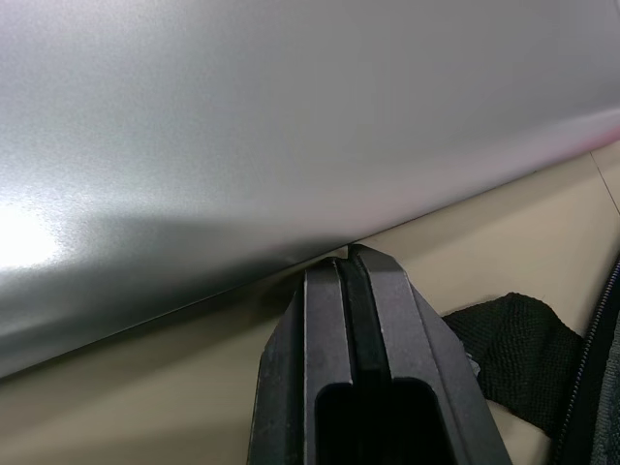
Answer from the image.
<question>The spot at pixel 173,264 is how far from the camera?
(A) 143 mm
(B) 76 mm</question>
<answer>B</answer>
<question>how far behind the spot at pixel 137,272, depth-wise, is the spot at pixel 556,204?
(A) 16 mm
(B) 26 mm
(C) 68 mm
(D) 42 mm</question>
<answer>C</answer>
<question>Can you estimate how far the spot at pixel 569,160 is from the spot at pixel 405,362?
(A) 129 mm
(B) 29 mm
(C) 14 mm
(D) 61 mm</question>
<answer>A</answer>
<question>Give me the range from the camera to the spot at pixel 186,415.
(A) 81 mm
(B) 210 mm
(C) 131 mm
(D) 50 mm</question>
<answer>A</answer>
<question>how far away is the spot at pixel 357,300 from the camera in this shot
(A) 70 mm
(B) 13 mm
(C) 40 mm
(D) 23 mm</question>
<answer>A</answer>
